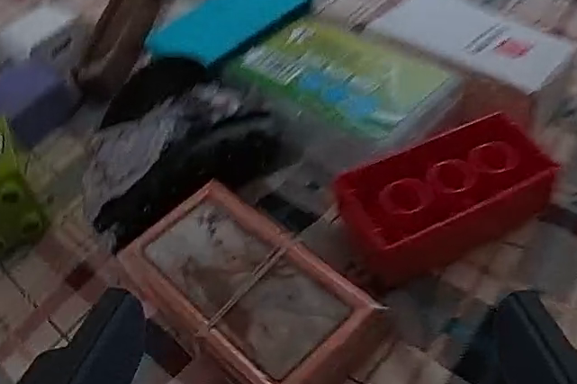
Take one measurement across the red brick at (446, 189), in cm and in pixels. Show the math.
Actual span ≈ 3.7 cm
Endpoints: (426, 138), (472, 250)
Span in the image = √((472 - 426)² + (250 - 138)²) = 121 px
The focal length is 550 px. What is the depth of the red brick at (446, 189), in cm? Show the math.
Depth = focal length · actual span / span in the image = 550 · 3.7 / 121 = 16.8 cm
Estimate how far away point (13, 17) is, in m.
0.33
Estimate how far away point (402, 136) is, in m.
0.17
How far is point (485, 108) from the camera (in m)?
0.19
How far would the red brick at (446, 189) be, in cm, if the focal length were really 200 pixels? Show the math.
Depth = focal length · actual span / span in the image = 200 · 3.7 / 121 = 6.1 cm
